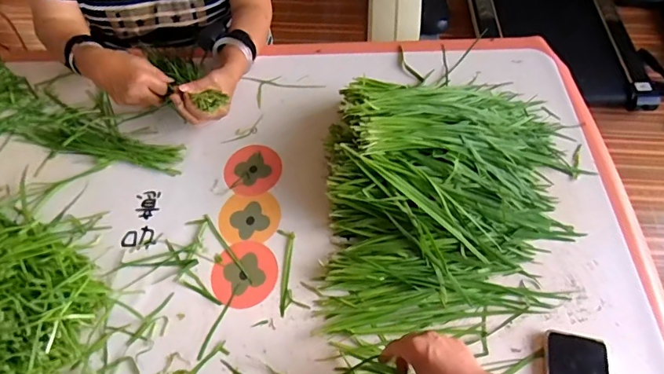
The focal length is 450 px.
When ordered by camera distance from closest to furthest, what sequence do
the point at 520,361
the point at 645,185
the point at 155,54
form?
1. the point at 520,361
2. the point at 155,54
3. the point at 645,185

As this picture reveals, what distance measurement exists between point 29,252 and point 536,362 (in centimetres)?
68.8

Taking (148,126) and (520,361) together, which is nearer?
(520,361)

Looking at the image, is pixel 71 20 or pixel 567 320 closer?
pixel 567 320

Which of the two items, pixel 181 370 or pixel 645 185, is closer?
pixel 181 370

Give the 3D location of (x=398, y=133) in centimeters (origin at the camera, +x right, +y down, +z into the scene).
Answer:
(9.6, -7.7, 64.3)

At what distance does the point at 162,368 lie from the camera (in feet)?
1.92

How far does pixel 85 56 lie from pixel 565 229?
32.78 inches

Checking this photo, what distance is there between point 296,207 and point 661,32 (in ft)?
7.74

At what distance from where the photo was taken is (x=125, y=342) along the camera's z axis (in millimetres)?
603

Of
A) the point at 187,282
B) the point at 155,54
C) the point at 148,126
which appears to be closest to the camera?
the point at 187,282

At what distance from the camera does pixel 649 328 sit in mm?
597

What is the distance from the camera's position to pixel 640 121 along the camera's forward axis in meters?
1.83

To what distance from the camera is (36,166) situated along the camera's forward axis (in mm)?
757

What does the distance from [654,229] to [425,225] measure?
139.5 cm

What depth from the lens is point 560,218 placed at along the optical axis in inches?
27.31

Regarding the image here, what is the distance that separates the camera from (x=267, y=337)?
0.60 meters

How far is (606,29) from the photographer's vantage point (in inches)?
79.36

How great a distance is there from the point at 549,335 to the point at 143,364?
1.754 ft

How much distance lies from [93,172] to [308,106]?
0.39m

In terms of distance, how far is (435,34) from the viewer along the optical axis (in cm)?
191.3

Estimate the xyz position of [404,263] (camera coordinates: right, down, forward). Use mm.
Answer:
(101, 107, 621)

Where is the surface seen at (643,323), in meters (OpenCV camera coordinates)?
(0.419, 0.183, 0.601)
